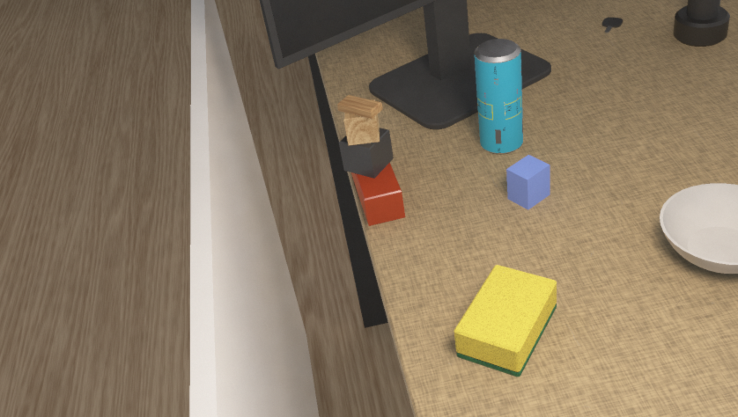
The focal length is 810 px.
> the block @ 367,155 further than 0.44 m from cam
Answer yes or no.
yes
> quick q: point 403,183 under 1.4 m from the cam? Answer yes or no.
yes
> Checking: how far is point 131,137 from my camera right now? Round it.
around 2.76 m
